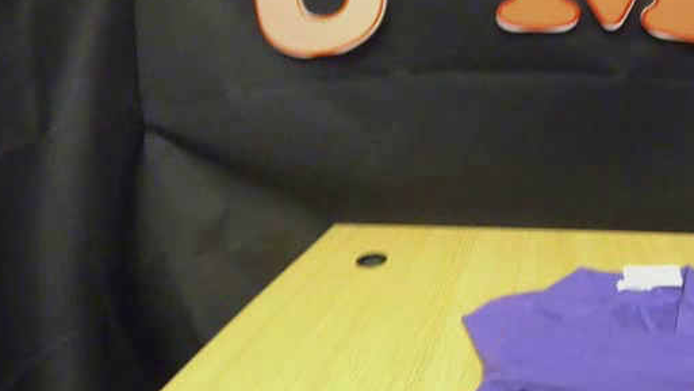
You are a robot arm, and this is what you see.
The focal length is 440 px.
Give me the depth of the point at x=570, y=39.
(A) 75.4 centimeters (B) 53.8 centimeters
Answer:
(B)
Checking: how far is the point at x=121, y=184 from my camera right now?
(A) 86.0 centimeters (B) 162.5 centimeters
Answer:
(A)
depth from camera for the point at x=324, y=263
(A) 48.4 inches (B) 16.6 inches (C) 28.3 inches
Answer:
(C)
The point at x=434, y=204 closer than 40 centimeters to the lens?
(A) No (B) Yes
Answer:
(A)
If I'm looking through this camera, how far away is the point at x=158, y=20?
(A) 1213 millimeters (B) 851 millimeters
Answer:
(B)
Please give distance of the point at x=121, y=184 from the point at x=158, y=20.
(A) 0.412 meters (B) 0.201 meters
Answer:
(A)
